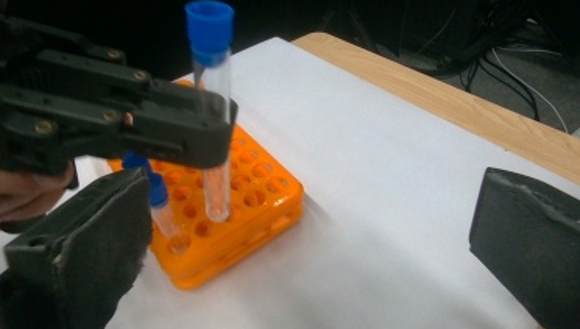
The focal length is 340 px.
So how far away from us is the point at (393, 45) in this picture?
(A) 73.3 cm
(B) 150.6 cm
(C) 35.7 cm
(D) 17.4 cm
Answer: (B)
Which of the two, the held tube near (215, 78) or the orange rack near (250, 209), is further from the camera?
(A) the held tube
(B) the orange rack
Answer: (B)
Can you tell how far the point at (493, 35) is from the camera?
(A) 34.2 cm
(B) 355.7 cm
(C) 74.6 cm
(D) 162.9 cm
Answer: (D)
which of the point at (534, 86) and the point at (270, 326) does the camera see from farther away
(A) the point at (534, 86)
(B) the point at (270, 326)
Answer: (A)
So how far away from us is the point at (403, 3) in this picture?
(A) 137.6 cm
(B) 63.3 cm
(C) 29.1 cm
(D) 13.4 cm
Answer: (A)
